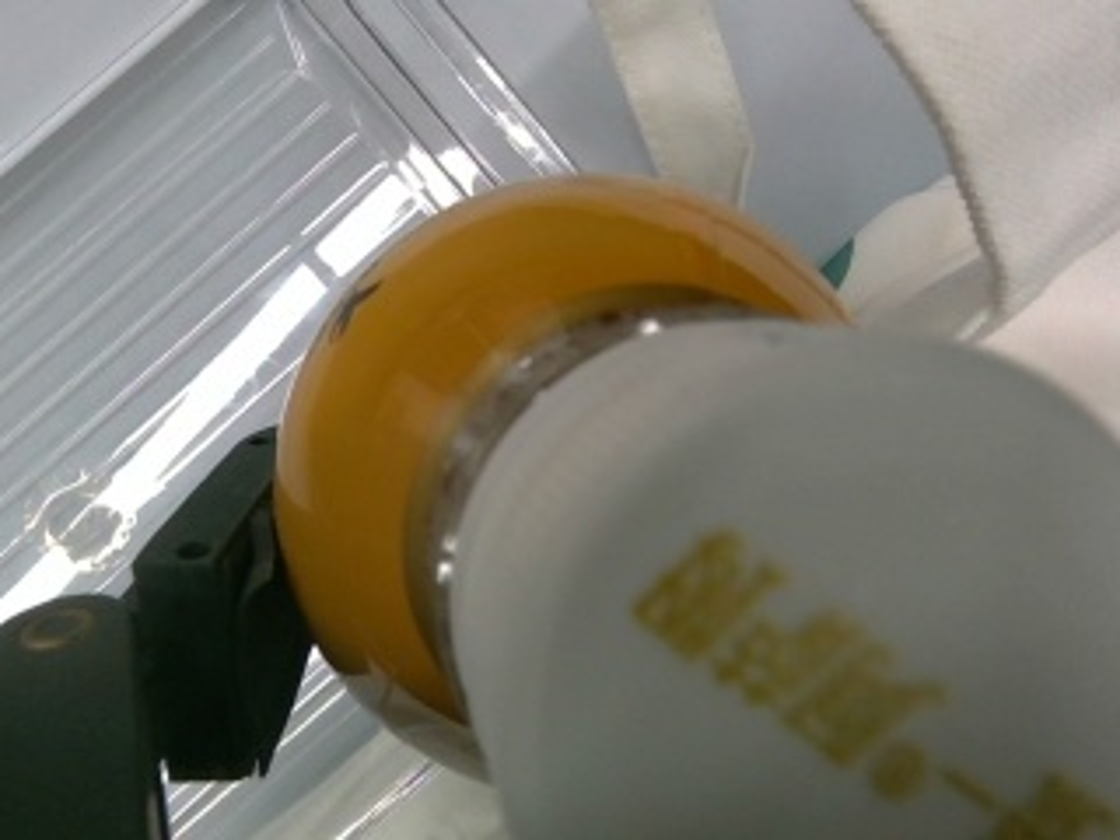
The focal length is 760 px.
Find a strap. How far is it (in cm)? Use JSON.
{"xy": [673, 61], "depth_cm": 17.0}
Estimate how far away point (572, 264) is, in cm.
8.2
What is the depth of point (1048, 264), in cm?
9.6
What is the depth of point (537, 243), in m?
0.083
